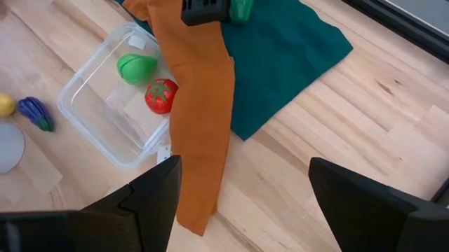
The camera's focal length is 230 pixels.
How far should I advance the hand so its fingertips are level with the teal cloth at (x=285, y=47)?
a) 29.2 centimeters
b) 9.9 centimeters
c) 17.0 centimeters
a) 29.2 centimeters
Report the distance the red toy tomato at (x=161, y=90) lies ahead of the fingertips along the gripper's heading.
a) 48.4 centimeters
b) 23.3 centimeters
b) 23.3 centimeters
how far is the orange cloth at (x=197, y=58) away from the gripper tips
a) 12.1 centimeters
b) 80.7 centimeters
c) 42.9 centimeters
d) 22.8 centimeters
d) 22.8 centimeters
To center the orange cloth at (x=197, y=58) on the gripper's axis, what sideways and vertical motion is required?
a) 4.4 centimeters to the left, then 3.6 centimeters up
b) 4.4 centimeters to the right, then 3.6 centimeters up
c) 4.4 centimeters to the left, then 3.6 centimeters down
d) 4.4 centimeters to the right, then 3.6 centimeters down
a) 4.4 centimeters to the left, then 3.6 centimeters up
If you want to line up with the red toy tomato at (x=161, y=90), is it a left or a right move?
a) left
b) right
a) left
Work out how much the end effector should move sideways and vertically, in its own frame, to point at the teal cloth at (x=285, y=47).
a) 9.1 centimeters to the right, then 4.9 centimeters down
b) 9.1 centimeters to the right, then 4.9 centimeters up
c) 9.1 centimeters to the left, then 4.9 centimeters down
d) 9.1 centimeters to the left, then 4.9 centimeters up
b) 9.1 centimeters to the right, then 4.9 centimeters up
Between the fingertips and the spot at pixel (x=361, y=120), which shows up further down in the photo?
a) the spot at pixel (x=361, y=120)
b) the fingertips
b) the fingertips
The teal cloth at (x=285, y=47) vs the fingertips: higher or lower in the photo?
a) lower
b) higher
b) higher
